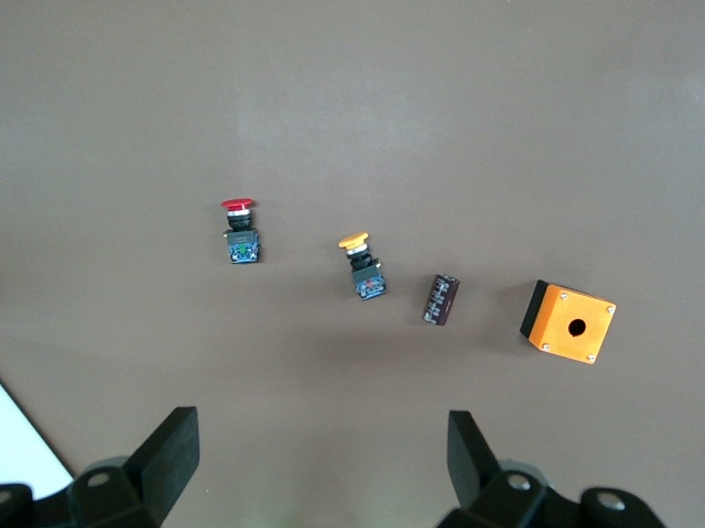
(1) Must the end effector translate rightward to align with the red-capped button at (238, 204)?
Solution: No
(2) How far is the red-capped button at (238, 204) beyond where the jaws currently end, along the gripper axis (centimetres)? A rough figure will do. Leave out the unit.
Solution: 36
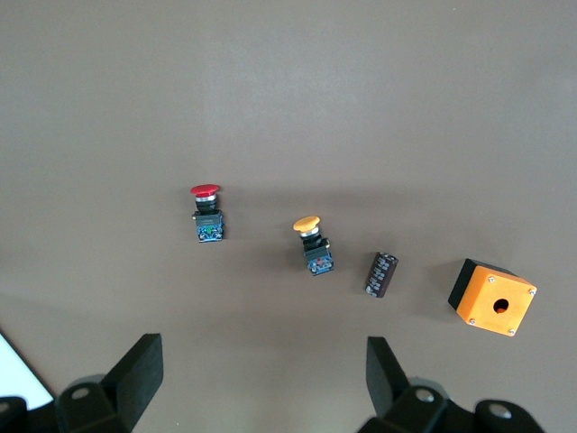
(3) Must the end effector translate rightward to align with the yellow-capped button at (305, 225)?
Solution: Yes
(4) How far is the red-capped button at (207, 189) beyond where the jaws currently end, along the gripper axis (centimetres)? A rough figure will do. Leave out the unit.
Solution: 33
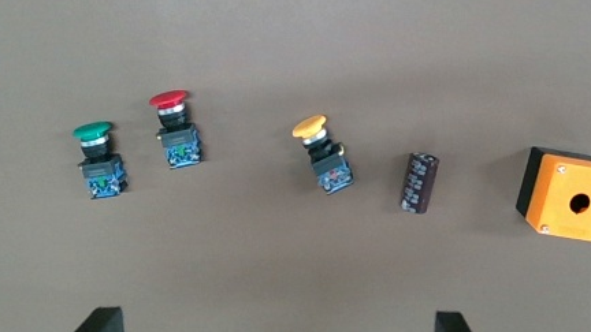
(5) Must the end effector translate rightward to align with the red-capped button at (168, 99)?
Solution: No
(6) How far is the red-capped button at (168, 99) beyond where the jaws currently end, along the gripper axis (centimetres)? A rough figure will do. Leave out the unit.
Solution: 39
